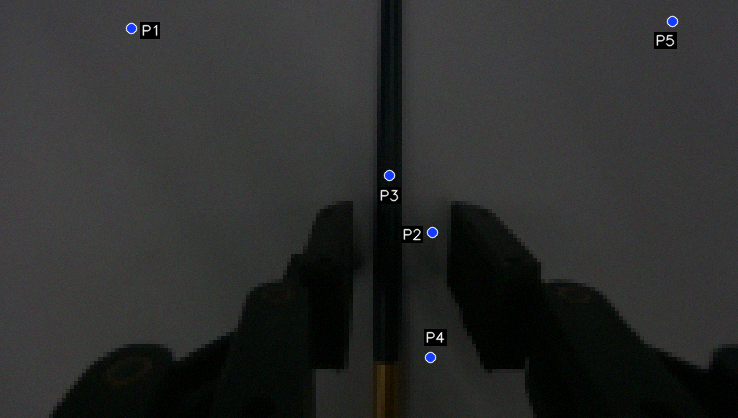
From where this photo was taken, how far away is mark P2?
11.1 cm, roughly.
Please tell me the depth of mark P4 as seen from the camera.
About 11.4 cm from the camera.
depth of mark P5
10.5 cm.
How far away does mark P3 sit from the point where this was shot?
It's about 10.7 cm away.
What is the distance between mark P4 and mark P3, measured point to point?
5.7 cm
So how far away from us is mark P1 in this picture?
Around 10.5 cm.
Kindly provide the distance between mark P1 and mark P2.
I get 10.2 cm.
